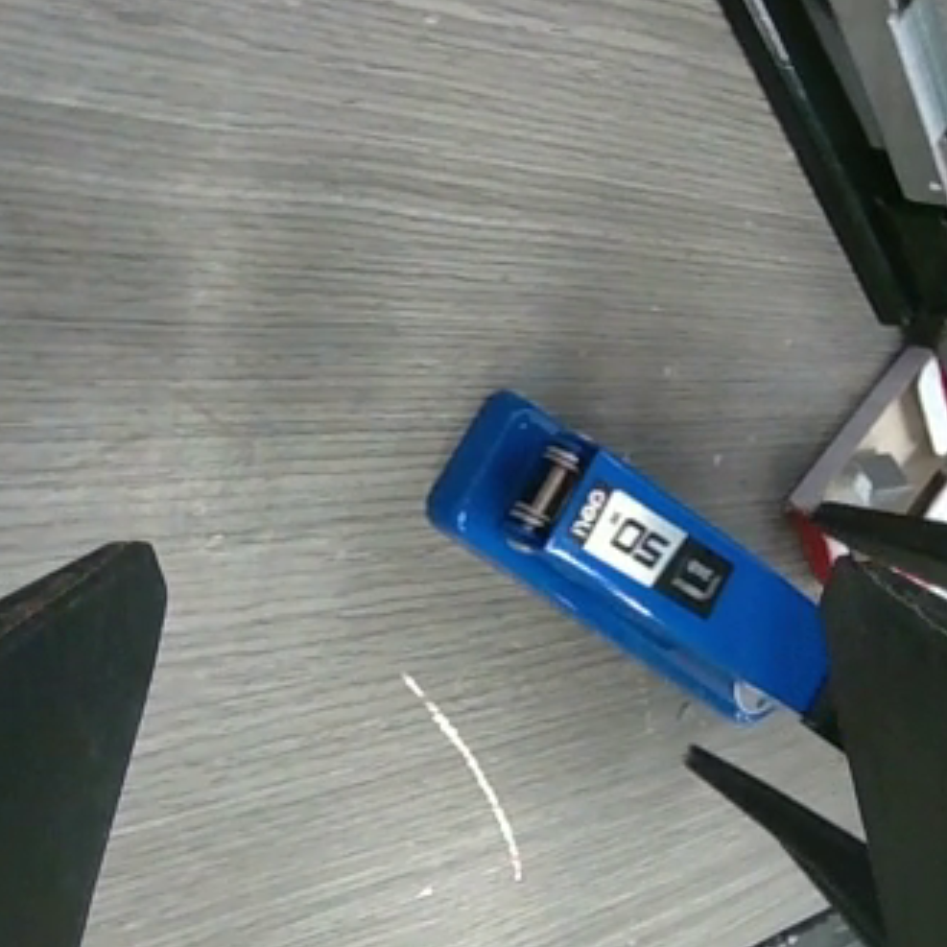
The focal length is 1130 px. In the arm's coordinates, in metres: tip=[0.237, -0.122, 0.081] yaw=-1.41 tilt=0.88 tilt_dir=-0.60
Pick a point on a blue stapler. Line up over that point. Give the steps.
Blue stapler: at (545, 505)
Where the gripper would land: (237, 444)
Offset right in the image ≈ 0.051 m
Offset up in the image ≈ -0.015 m
Image right, in the arm's axes = (cos(yaw), sin(yaw)) = (cos(-1.41), sin(-1.41)) = (0.160, -0.987)
Image up, in the arm's axes = (-sin(yaw), cos(yaw)) = (0.987, 0.160)
Move = offset right × image right + offset up × image up = 0.051 × (0.160, -0.987) + (-0.015) × (0.987, 0.160) = (-0.007, -0.053) m
New position = tip + move = (0.237, -0.122) + (-0.007, -0.053) = (0.230, -0.175) m
Length of the move = √((-0.007)² + (-0.053)²) = 0.053 m
Lined up before moving (within 0.02 m)? 0.053 ≥ 0.02, so no
